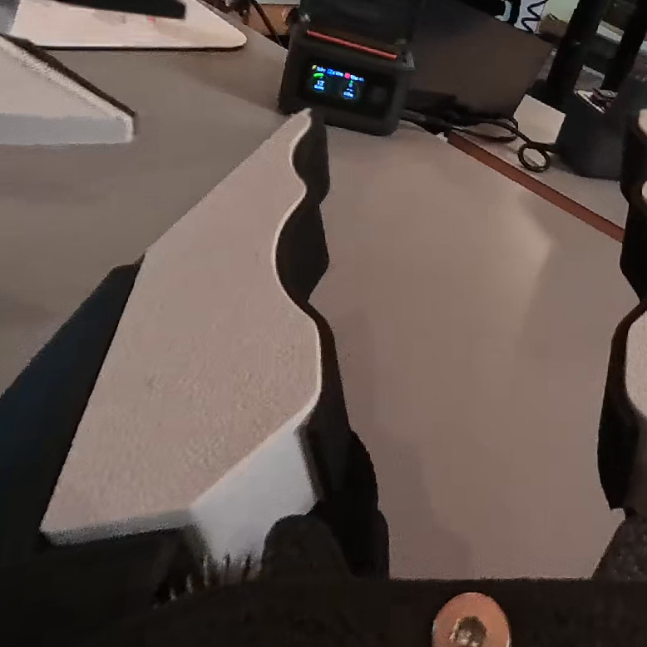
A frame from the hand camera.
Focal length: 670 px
The 3D distance between the spot at column 76, row 125 and the small lit screen located at column 348, row 78 comes to 29.1 centimetres.
Relative to the camera, the spot at column 76, row 125 sits at a depth of 12.9 centimetres.
The small lit screen located at column 348, row 78 has a depth from the camera of 39.1 centimetres.
The camera is separated from the spot at column 392, row 96 by 39.5 centimetres.
The spot at column 610, row 327 lies at roughly 29.9 centimetres from the camera.
